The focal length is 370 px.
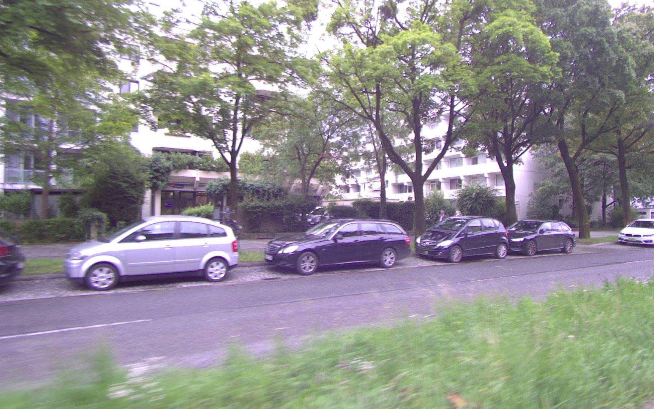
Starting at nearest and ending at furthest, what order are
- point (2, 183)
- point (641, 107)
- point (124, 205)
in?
point (124, 205) < point (641, 107) < point (2, 183)

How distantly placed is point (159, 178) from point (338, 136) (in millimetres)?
12348

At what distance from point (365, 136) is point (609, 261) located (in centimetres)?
1735

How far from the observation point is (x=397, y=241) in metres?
12.1

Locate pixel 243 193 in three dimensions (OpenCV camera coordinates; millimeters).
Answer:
(-4498, -543, 20228)

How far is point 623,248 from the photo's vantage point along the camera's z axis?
59.7 feet

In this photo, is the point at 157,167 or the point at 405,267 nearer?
the point at 405,267

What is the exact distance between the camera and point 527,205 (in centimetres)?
3875

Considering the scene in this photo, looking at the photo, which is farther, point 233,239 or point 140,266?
point 233,239

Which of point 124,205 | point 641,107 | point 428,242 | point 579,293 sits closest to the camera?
point 579,293

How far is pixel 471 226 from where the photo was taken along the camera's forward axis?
1455 centimetres

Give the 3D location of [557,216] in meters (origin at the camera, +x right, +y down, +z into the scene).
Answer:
(25.34, 1.29, 40.95)

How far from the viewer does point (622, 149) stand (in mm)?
27159

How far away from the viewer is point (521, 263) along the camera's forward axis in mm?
12103

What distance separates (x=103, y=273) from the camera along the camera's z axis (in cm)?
796

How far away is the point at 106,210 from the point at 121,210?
0.91 meters

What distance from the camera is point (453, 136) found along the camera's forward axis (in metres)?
17.0

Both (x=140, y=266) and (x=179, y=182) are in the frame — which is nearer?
(x=140, y=266)

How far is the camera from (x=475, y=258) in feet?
45.8

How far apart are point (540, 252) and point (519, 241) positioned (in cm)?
107

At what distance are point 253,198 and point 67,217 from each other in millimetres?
8316

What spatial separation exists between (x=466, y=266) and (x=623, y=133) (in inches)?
916

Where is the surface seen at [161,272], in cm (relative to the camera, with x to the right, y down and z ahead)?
(-380, 149, 858)
